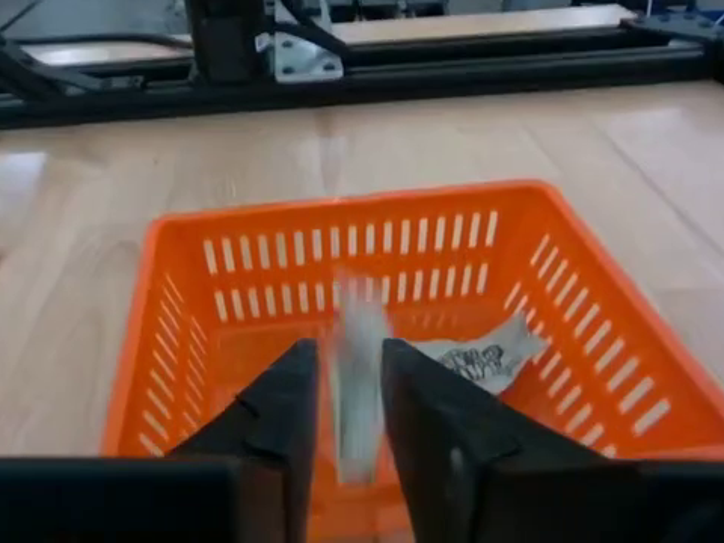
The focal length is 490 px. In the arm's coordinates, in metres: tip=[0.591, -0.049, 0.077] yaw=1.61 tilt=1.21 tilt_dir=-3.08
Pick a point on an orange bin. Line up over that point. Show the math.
Orange bin: at (475, 254)
Spot straight below the gripper: (349, 497)
Offset right in the image ≈ 0.057 m
Offset up in the image ≈ 0.086 m
Image right, in the arm's axes = (cos(yaw), sin(yaw)) = (cos(1.61), sin(1.61)) = (-0.039, 0.999)
Image up, in the arm's axes = (-sin(yaw), cos(yaw)) = (-0.999, -0.039)
Move = offset right × image right + offset up × image up = 0.057 × (-0.039, 0.999) + 0.086 × (-0.999, -0.039) = (-0.088, 0.054) m
New position = tip + move = (0.591, -0.049) + (-0.088, 0.054) = (0.503, 0.005) m
Distance to move = √((-0.088)² + 0.054²) = 0.103 m
Already lined up (within 0.02 m)? 0.103 ≥ 0.02, so no
